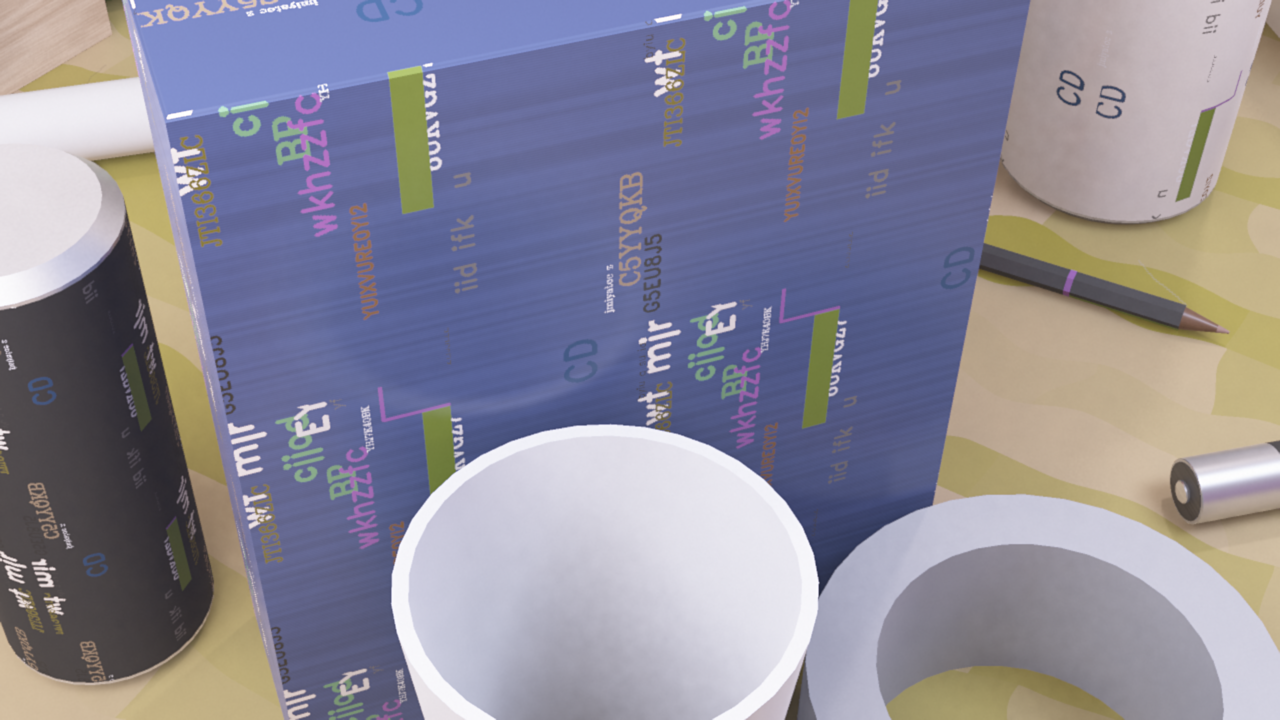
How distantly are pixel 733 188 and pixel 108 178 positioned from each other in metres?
0.139

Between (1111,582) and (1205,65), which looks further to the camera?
(1205,65)

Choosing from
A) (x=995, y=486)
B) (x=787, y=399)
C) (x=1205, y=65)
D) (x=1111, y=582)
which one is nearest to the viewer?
(x=787, y=399)

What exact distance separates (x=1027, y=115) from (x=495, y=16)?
1.003 feet

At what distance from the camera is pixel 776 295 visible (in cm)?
36.8

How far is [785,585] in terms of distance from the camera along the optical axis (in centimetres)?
35.0

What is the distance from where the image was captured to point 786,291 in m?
0.368

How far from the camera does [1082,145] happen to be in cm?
56.5

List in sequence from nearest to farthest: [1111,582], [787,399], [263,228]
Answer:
[263,228]
[787,399]
[1111,582]

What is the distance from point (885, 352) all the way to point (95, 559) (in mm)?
187

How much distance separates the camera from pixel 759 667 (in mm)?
369

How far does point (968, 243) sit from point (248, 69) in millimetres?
158

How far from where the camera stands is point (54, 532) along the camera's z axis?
15.96 inches

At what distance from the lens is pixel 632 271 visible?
1.144ft

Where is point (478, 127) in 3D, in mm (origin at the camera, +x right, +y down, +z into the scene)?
(-28, -40, 312)

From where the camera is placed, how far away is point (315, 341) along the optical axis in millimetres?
331

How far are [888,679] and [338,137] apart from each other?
21.1 cm

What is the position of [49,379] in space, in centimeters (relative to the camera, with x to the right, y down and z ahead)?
(-12.3, 0.4, 37.5)

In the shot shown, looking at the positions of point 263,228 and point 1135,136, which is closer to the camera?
point 263,228

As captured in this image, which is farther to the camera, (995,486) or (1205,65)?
(1205,65)

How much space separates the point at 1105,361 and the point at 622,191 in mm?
253

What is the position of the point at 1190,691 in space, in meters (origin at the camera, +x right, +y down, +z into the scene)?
(0.127, 0.077, 0.415)

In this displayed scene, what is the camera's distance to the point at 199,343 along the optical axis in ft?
1.250
